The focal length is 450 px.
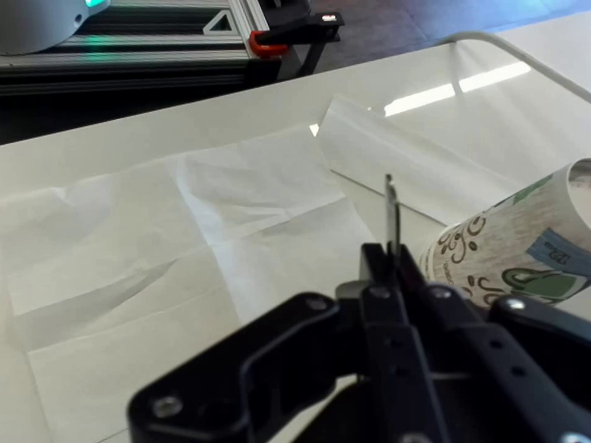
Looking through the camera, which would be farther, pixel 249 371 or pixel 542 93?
pixel 542 93

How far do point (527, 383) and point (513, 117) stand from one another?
1.439 ft

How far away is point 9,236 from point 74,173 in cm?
5.6

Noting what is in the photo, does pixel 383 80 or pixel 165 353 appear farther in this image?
pixel 383 80

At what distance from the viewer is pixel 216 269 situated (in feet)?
0.973

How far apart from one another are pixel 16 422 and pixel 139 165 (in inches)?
6.64

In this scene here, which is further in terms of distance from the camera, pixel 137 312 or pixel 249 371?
pixel 137 312

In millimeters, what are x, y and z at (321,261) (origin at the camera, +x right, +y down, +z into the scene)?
(19, 28, 322)

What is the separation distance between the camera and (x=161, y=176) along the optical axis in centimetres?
31.8

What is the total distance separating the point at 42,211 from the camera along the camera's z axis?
284 millimetres

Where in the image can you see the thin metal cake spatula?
(393, 213)

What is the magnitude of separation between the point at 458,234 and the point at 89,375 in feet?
0.806

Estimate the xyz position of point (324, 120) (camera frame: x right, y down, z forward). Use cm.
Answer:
(2.4, -8.6, 38.5)

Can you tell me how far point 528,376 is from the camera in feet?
0.284

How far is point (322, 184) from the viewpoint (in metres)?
0.353

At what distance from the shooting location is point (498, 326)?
10.4cm

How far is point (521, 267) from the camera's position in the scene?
25.9 cm

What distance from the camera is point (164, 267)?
0.942 ft
